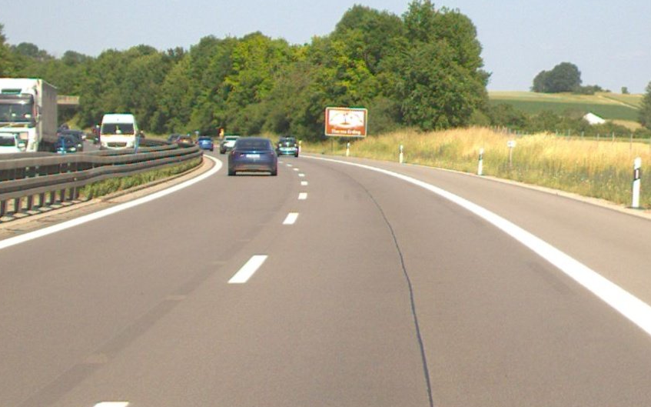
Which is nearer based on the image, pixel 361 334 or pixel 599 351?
pixel 599 351

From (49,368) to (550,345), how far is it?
3717mm

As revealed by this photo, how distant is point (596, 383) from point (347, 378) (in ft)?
5.06

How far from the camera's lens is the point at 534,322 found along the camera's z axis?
20408mm

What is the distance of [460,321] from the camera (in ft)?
67.1

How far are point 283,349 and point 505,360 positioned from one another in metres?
1.74

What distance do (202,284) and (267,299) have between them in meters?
2.25

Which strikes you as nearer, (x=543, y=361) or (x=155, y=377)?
(x=155, y=377)

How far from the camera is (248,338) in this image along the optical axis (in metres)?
18.9

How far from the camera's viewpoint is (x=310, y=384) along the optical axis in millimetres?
15528

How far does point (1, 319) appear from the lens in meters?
21.0

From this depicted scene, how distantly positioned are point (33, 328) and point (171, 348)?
80.0 inches

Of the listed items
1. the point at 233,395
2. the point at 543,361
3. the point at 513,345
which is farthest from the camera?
the point at 513,345

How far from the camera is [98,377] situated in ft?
52.7

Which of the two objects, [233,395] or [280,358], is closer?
[233,395]

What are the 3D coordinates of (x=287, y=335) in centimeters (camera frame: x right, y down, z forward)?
(-27, 95, 1916)

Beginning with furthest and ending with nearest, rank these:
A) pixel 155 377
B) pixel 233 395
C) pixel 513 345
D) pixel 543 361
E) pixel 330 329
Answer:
pixel 330 329, pixel 513 345, pixel 543 361, pixel 155 377, pixel 233 395

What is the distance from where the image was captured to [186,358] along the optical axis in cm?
1746

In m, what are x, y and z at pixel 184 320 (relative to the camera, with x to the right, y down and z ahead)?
(-1.09, 0.90, 20.59)

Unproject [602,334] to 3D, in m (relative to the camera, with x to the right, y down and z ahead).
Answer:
(2.02, 0.95, 19.21)

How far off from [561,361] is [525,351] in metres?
0.82

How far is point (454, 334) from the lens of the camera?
62.9 feet

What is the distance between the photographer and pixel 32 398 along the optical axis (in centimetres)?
1485
